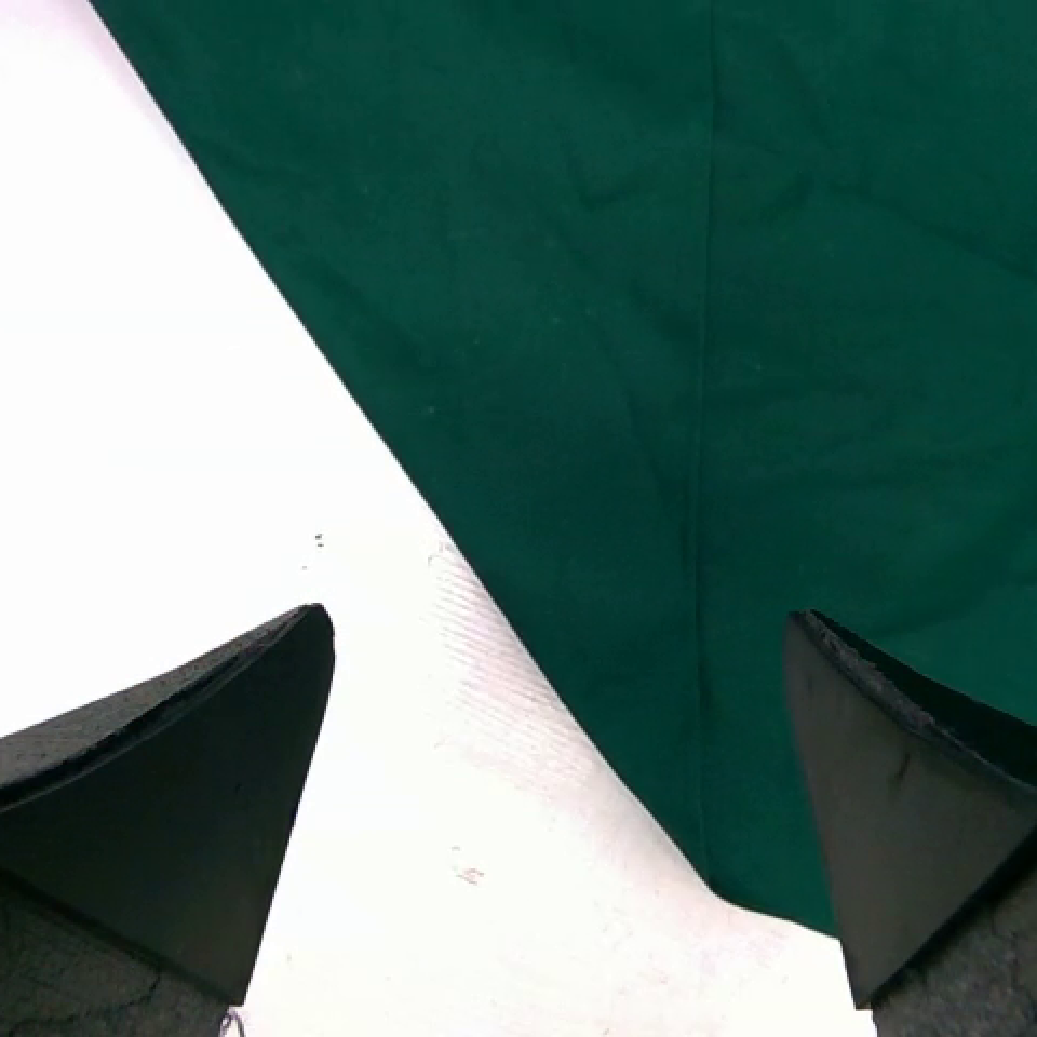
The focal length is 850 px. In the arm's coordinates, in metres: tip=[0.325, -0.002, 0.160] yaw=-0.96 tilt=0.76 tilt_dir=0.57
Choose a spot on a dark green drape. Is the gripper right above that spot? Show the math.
Dark green drape: pixel (744, 312)
Where the gripper would land: (563, 527)
Offset right in the picture ≈ 0.060 m
Offset up in the picture ≈ 0.072 m
Picture right, in the arm's axes = (cos(yaw), sin(yaw)) = (cos(-0.96), sin(-0.96)) = (0.574, -0.819)
Picture up, in the arm's axes = (-sin(yaw), cos(yaw)) = (0.819, 0.574)
Move = offset right × picture right + offset up × picture up = 0.060 × (0.574, -0.819) + 0.072 × (0.819, 0.574) = (0.093, -0.008) m
Target = tip + move = (0.325, -0.002) + (0.093, -0.008) = (0.418, -0.010) m
Distance to move = √(0.093² + (-0.008)²) = 0.093 m
Lined up (within 0.02 m)? 0.093 ≥ 0.02, so no
